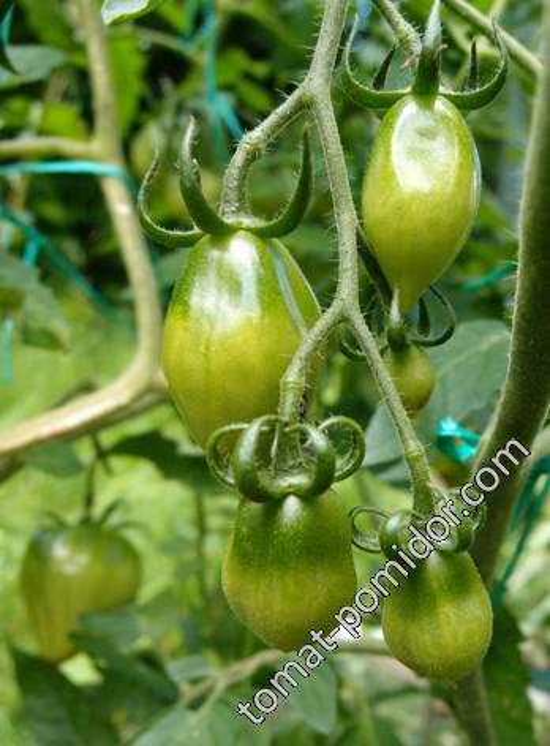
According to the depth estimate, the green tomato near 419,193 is 325mm from the camera.
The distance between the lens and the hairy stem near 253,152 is 329mm.
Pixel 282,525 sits 307mm from the camera.
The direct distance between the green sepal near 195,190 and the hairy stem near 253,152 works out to 21mm.
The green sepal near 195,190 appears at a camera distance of 313mm.
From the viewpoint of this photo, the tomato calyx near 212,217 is 320mm away.
